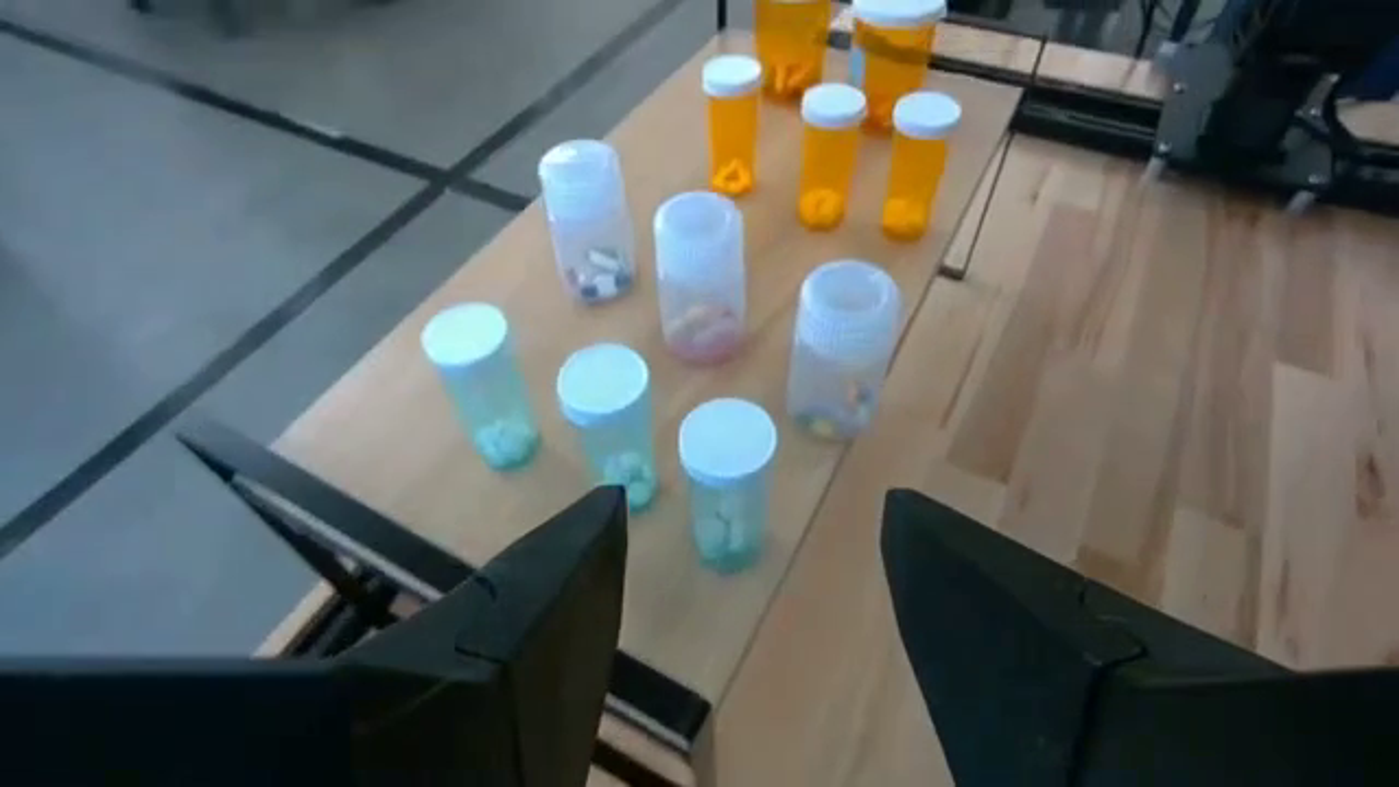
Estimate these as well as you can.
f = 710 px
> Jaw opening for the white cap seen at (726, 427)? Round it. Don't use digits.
three centimetres
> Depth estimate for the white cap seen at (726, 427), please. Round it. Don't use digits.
nineteen centimetres
